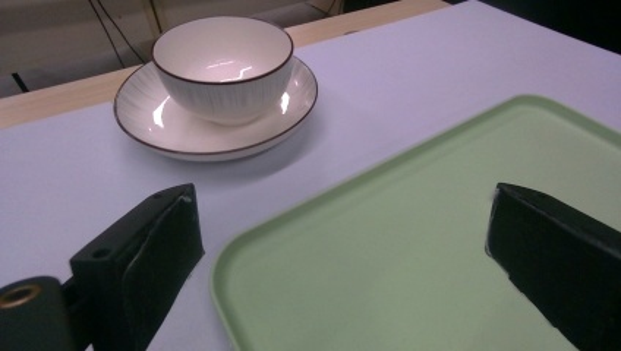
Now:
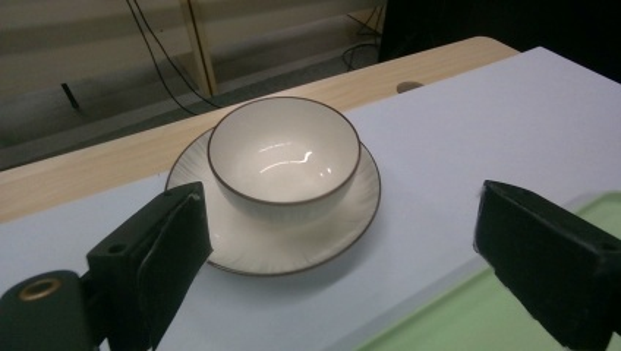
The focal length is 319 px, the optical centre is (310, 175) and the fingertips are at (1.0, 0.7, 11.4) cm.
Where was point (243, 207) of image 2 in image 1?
[186, 94]
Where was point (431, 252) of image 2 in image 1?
[364, 145]
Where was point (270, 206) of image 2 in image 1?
[208, 87]
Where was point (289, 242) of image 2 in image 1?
[236, 139]
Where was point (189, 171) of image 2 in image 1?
[142, 92]
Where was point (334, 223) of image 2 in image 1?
[277, 123]
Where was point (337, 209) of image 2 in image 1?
[280, 115]
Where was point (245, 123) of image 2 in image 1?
[188, 38]
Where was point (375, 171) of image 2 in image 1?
[313, 79]
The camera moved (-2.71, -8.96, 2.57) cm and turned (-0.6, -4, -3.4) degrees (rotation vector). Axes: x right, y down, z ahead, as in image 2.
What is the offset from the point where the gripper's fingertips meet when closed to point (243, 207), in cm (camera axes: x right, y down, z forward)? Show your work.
Same point in image 1: (186, 94)
Lens distortion: small
Corrected for the turn = (186, 94) rotated by (0.6, 4, 3.4) degrees = (216, 86)
Disparity in y = 86 − 207 = -121 px
Pixels from centre = 86 − 175 = -89 px
Depth = (focal length × move down − pixels from centre × move ahead) / disparity = (319 × (-8.96) − (-89) × 2.57) / (-121) = (-2858.24 − (-228.73)) / (-121) = -2629.51 / (-121) = 21.7 cm
Right of the camera = (x − centre x) × depth / focal length = (243 − 310) × 21.7 / 319 = -4.6 cm
Down from the camera = (y − centre y) × depth / focal length = (207 − 175) × 21.7 / 319 = 2.2 cm
From the fingertips = (right, down, depth) − fingertips = (-4.6, 2.2, 21.7) − (1.0, 0.7, 11.4) = (-5.6, 1.5, 10.3) cm
If I closed now, would that point be between the fingertips? no
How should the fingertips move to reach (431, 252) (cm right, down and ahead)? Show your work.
Same point in image 1: (364, 145)
Lens distortion: small
Corrected for the turn = (364, 145) rotated by (0.6, 4, 3.4) degrees = (389, 145)
Disparity in y = 145 − 252 = -107 px
Pixels from centre = 145 − 175 = -30 px
Depth = (focal length × move down − pixels from centre × move ahead) / disparity = (319 × (-8.96) − (-30) × 2.57) / (-107) = (-2858.24 − (-77.1)) / (-107) = -2781.14 / (-107) = 26.0 cm
Right of the camera = (x − centre x) × depth / focal length = (431 − 310) × 26.0 / 319 = 9.9 cm
Down from the camera = (y − centre y) × depth / focal length = (252 − 175) × 26.0 / 319 = 6.3 cm
From the fingertips = (right, down, depth) − fingertips = (9.9, 6.3, 26.0) − (1.0, 0.7, 11.4) = (8.9, 5.6, 14.6) cm
If I closed now, would that point be between the fingertips? no
